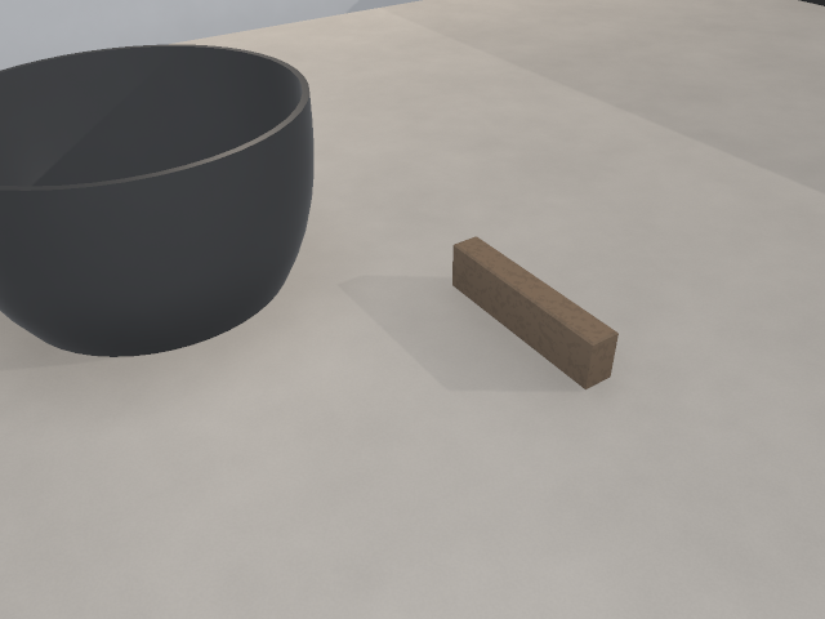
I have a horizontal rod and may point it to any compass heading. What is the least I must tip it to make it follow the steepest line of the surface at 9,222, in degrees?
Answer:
89
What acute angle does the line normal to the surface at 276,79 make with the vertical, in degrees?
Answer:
90
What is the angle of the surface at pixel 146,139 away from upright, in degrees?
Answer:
12
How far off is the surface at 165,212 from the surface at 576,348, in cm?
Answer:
14.6
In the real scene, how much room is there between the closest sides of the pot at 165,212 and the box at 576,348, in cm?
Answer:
6.2
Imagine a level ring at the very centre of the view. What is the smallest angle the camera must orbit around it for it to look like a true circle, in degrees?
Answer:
54
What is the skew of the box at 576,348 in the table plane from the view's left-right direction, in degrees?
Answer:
57
